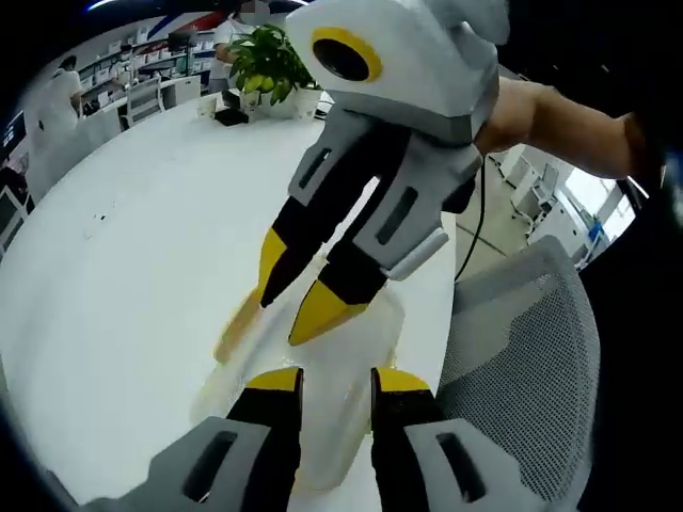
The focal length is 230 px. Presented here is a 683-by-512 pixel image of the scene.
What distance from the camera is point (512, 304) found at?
0.22 metres

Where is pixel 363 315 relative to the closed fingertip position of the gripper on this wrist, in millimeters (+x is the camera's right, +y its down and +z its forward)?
(30, 7, 122)

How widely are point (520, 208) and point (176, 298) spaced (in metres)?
3.80

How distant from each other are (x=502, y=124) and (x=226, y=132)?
2.010ft

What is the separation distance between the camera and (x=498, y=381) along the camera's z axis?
0.19 m

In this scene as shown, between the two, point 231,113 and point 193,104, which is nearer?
point 231,113

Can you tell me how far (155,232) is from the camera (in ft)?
0.81

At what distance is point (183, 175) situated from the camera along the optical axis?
333 millimetres

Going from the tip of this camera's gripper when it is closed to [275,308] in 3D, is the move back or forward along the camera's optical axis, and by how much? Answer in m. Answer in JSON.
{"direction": "forward", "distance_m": 0.104}

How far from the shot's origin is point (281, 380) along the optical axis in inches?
3.54

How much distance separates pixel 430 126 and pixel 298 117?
65.4cm

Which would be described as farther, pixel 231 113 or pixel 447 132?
pixel 231 113

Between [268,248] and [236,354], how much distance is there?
127 mm

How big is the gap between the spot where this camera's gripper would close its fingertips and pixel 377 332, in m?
0.12

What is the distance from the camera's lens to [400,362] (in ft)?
0.73

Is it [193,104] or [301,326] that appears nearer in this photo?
[301,326]

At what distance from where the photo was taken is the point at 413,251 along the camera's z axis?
0.09 metres

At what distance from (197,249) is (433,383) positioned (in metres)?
0.33

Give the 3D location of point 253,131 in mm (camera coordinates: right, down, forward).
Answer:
(-222, -344, 488)

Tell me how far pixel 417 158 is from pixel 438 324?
0.23 meters

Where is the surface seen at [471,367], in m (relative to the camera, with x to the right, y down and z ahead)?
(0.172, 0.135, 0.234)

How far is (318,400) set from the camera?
182 mm

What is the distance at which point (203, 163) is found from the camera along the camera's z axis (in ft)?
1.20

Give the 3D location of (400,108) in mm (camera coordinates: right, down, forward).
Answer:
(24, -60, 69)

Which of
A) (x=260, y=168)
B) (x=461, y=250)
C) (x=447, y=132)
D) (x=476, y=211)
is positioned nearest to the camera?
(x=447, y=132)

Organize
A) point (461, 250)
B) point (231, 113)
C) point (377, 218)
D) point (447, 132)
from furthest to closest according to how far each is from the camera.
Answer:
point (461, 250), point (231, 113), point (377, 218), point (447, 132)

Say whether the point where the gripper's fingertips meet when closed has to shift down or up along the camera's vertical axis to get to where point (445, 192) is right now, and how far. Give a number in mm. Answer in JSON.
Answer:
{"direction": "up", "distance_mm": 78}
